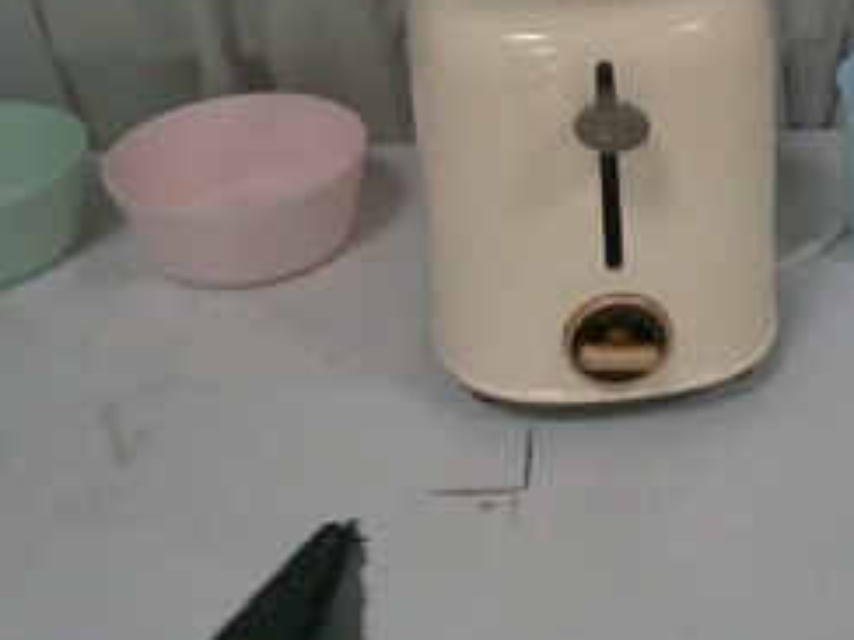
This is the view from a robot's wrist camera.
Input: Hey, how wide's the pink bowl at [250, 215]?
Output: 116 mm
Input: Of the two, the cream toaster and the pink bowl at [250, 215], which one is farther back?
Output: the pink bowl
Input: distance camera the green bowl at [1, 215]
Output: 600 mm
